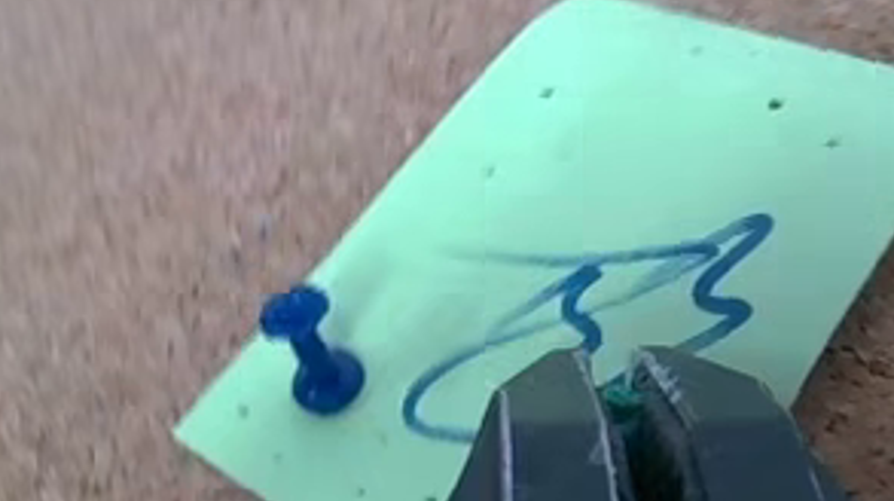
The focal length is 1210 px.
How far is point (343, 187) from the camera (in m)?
0.17
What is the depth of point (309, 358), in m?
0.15
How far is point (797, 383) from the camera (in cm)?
13.6
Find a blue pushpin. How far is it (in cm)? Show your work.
Pixel: (312, 355)
Opposite edges: (284, 294), (342, 411)
Span in pixels = √((342 − 284)² + (411 − 294)²) = 131 px
Physical span ≈ 1.6 cm
Distance from the camera = focal length × physical span / span in pixels = 1210 × 1.6 / 131 = 14.8 cm
